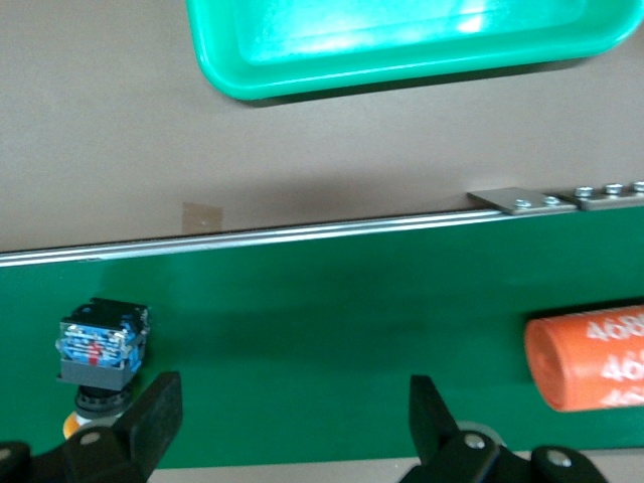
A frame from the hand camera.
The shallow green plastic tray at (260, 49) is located 20.3cm from the end effector's fingertips.
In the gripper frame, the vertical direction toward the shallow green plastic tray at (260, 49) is up.
